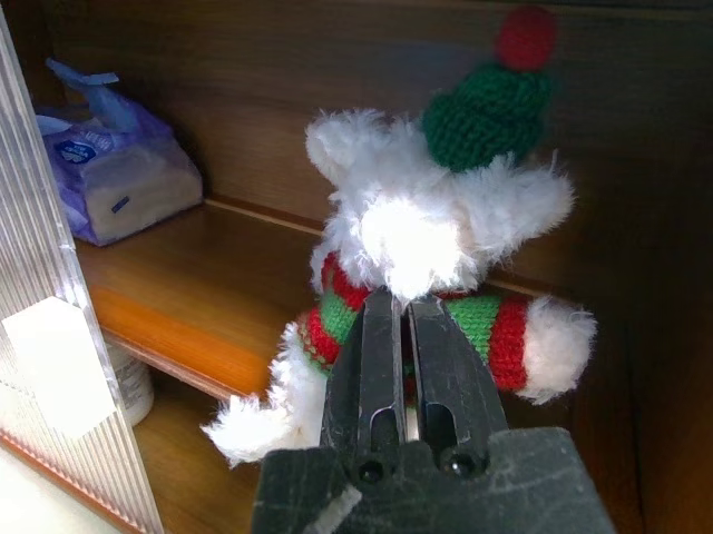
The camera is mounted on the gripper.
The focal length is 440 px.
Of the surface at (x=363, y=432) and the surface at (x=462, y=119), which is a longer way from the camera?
the surface at (x=462, y=119)
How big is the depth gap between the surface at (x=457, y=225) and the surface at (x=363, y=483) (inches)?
2.3 in
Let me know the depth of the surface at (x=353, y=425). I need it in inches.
2.8 in
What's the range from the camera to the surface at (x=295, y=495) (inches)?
2.4 in
